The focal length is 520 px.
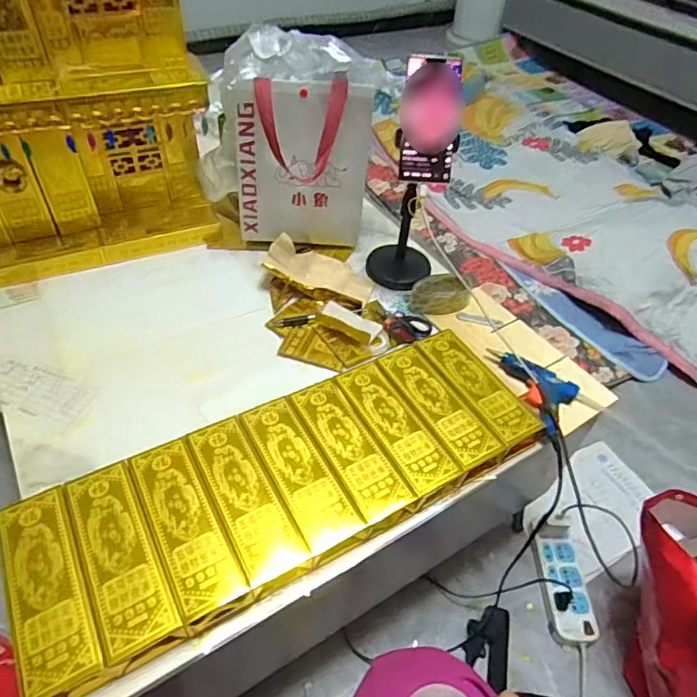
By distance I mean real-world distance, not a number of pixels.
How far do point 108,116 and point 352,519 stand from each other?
600mm

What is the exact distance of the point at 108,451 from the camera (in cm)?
61.7

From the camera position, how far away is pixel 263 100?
2.305 ft

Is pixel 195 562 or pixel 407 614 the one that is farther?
pixel 407 614

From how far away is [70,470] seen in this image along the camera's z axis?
0.598 meters

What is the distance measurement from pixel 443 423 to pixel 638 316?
0.857 m

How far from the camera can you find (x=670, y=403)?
1.136 meters

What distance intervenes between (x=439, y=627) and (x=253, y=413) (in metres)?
0.496

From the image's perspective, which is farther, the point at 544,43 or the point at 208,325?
the point at 544,43

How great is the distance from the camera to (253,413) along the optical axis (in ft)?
2.044

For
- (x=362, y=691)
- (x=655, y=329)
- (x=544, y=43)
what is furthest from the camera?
(x=544, y=43)

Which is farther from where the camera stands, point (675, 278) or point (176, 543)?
point (675, 278)

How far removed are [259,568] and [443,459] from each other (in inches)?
9.04

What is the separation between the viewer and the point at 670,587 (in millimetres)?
665

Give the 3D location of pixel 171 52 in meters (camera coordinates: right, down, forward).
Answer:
(-0.255, -0.426, 0.752)

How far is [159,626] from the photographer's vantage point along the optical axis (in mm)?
468

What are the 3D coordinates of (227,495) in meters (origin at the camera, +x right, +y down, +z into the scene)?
(-0.128, 0.155, 0.552)

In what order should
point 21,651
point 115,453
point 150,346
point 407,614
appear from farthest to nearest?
point 407,614
point 150,346
point 115,453
point 21,651

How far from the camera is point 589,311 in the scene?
1.287 metres

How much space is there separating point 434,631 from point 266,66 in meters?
0.883

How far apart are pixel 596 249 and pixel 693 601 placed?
35.57 inches

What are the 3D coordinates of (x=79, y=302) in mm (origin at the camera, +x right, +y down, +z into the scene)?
(-403, -69, 782)

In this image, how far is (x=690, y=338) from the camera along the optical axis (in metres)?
1.223
